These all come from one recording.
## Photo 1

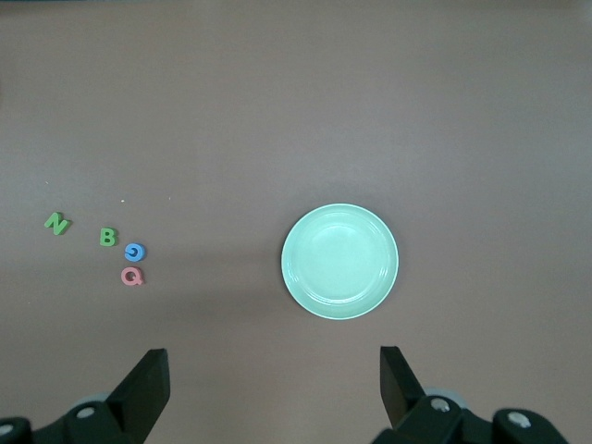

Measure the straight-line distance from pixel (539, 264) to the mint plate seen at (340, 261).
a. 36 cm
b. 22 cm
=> a
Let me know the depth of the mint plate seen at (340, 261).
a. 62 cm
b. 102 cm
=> a
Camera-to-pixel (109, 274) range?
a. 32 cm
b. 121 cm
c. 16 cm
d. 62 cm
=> d
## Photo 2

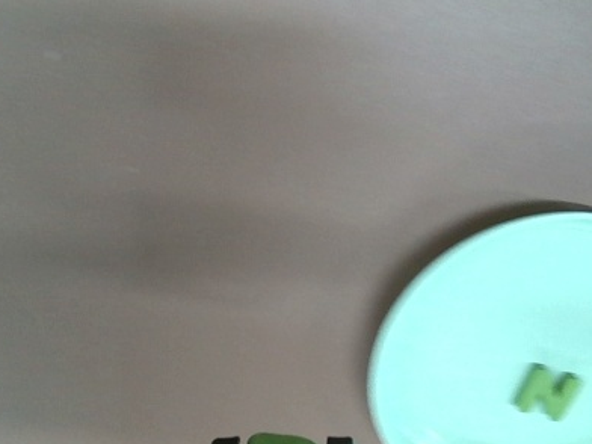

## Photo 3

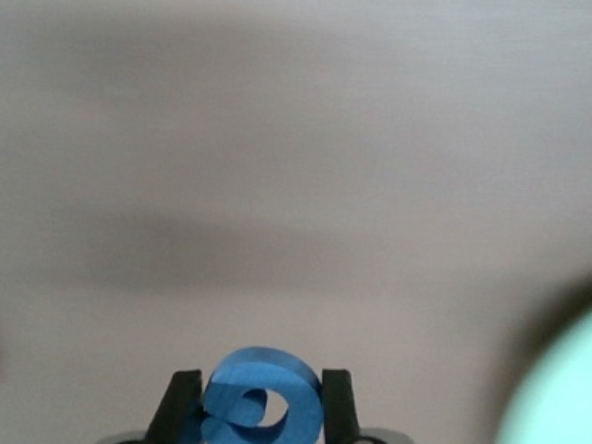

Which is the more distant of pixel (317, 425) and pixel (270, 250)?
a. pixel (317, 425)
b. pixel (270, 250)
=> b
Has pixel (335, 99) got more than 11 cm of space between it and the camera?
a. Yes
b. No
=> a
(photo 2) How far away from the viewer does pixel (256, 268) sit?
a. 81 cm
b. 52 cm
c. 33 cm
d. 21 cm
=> c
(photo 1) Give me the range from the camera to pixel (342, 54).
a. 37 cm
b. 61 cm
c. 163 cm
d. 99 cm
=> b
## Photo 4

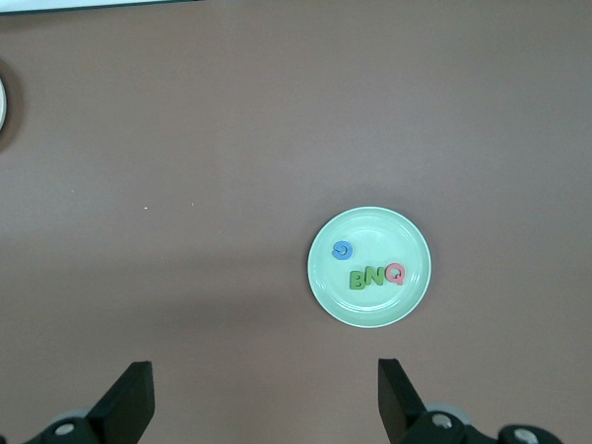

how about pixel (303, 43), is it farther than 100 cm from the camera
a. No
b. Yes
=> a
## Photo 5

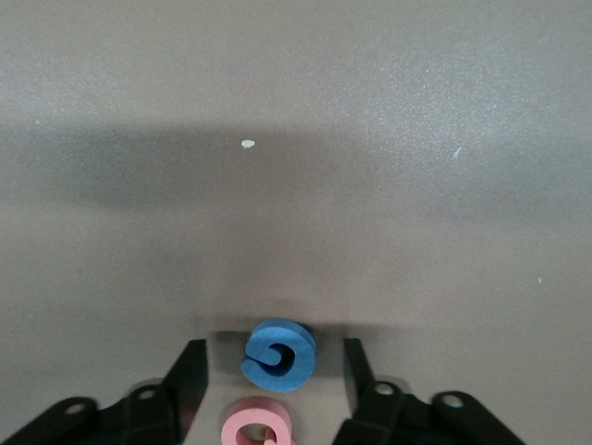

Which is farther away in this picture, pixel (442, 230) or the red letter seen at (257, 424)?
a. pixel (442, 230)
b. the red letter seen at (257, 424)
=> b
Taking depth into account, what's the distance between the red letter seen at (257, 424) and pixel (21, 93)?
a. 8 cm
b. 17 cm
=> b
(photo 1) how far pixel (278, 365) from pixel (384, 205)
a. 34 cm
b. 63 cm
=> a
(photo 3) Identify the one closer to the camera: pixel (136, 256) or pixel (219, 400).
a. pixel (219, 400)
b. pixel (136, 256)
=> a
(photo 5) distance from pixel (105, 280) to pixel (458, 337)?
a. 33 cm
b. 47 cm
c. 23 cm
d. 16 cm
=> d
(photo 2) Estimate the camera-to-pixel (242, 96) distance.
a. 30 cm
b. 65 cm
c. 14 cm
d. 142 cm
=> a
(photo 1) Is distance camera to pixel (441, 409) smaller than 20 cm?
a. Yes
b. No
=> a
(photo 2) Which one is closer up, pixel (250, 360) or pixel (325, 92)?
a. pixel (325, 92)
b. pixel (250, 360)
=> a
